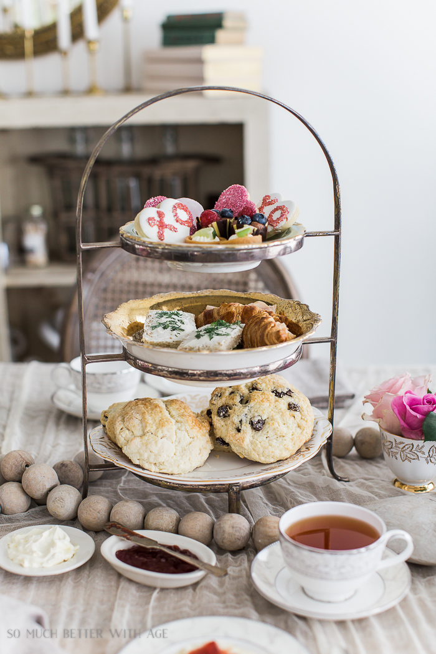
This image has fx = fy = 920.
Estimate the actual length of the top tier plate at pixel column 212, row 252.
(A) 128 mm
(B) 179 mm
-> B
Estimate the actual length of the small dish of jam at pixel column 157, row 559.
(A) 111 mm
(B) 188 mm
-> A
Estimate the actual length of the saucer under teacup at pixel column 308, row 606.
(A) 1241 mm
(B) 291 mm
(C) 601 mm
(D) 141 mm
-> D
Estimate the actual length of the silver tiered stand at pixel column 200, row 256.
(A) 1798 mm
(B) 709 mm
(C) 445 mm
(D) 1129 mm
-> C
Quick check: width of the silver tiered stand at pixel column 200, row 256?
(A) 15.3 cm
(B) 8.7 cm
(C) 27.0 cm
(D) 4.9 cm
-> C
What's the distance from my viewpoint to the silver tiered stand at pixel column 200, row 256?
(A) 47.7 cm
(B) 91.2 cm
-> B
